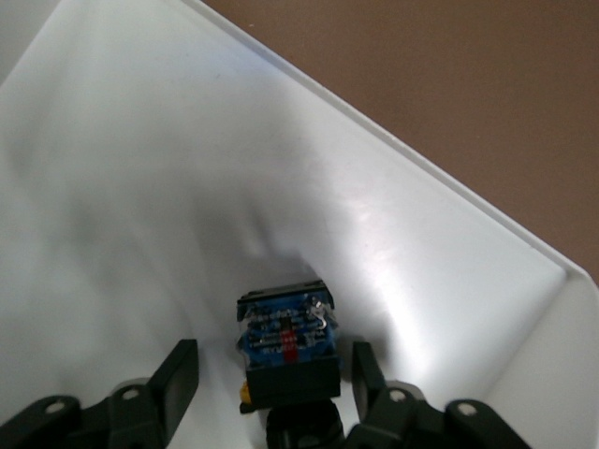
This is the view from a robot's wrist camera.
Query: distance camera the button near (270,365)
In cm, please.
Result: About 12.6 cm from the camera.
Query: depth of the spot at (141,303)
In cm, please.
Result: 15.7 cm from the camera.
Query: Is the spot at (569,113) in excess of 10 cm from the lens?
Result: Yes.
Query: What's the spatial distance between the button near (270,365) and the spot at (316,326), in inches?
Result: Roughly 0.8 in in a straight line.
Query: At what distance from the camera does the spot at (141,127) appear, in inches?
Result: 6.2 in or so.
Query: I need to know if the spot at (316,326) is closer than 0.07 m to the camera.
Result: No.
